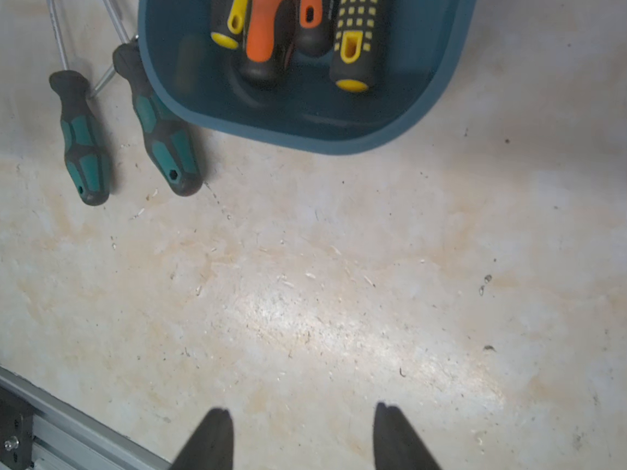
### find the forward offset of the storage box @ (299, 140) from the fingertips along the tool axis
about 9.8 cm

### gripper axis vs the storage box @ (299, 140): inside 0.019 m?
nope

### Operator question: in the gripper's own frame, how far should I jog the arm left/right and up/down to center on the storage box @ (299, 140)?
left by 0.4 cm, then up by 3.8 cm

